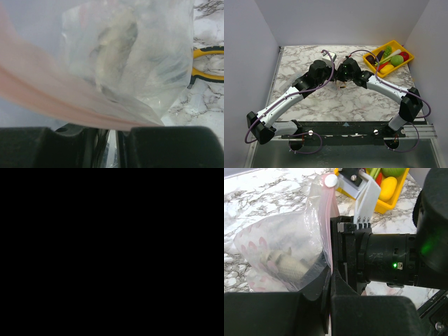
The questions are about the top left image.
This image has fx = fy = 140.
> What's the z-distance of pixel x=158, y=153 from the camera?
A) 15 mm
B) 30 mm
B
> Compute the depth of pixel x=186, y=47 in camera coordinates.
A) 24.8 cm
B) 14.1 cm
A
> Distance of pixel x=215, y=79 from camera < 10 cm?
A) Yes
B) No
B
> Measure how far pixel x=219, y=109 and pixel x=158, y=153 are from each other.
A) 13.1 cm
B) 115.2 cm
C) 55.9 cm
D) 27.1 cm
D
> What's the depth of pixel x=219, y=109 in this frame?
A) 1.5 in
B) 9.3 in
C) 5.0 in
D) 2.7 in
B
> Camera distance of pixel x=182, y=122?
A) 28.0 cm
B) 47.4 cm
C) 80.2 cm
A
